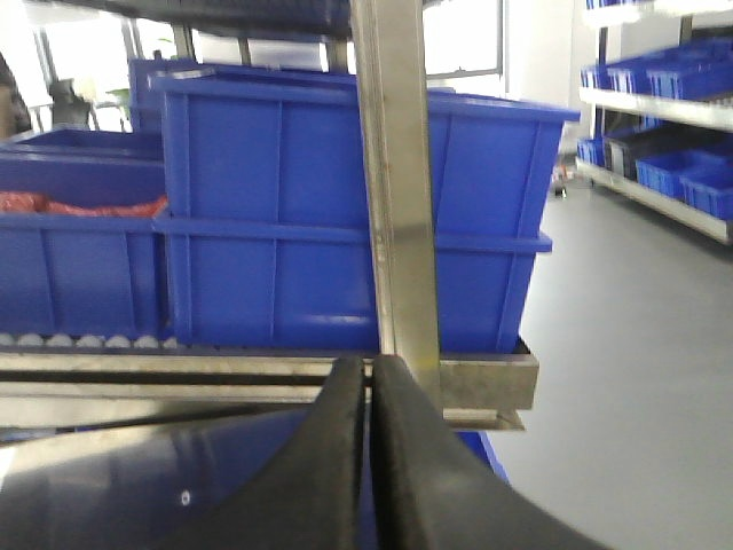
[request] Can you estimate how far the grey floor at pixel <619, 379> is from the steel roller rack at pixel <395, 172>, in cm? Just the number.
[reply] 179.8
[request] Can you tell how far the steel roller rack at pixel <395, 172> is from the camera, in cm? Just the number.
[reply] 55.8
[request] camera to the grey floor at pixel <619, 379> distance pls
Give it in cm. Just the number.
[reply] 204.0
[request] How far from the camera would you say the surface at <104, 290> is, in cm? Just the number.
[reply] 72.4
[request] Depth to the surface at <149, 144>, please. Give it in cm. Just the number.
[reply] 126.5
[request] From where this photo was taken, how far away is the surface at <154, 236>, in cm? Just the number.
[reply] 69.9
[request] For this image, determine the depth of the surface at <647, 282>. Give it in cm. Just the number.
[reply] 276.4
